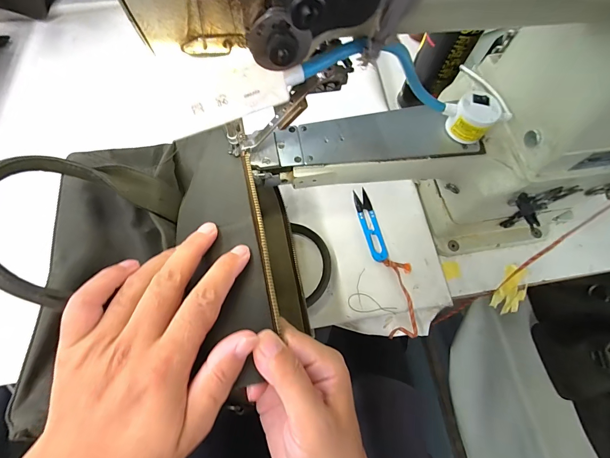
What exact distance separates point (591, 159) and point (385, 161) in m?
0.17

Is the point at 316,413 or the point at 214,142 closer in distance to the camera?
the point at 316,413

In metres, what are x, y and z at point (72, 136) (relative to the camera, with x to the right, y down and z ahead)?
(-0.383, -0.151, 0.514)

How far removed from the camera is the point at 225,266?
212mm

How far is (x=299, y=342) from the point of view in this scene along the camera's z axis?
218mm

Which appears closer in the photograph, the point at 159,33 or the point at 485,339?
the point at 159,33

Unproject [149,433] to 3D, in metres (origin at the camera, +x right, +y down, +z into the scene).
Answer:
(-0.083, 0.109, 0.167)

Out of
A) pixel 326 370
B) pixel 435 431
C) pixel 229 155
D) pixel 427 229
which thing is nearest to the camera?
pixel 326 370

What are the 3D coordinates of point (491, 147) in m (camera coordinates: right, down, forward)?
(0.181, -0.079, 0.304)

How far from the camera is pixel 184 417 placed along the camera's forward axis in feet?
0.58

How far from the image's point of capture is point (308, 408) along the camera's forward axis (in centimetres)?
19.0

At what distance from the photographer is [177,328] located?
18.3 cm

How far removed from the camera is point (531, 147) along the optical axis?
277mm

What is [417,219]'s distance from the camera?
41.3 centimetres

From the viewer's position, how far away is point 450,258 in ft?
1.40

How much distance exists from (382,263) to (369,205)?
3.10 inches

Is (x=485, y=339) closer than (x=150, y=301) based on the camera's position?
No

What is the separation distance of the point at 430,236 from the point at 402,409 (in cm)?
25.2

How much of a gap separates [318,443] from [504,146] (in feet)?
0.97

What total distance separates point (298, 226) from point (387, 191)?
0.437 feet

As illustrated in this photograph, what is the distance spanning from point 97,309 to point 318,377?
0.485 feet

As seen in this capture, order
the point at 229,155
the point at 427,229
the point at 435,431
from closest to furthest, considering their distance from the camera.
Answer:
the point at 229,155
the point at 427,229
the point at 435,431

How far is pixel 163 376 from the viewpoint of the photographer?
0.17m
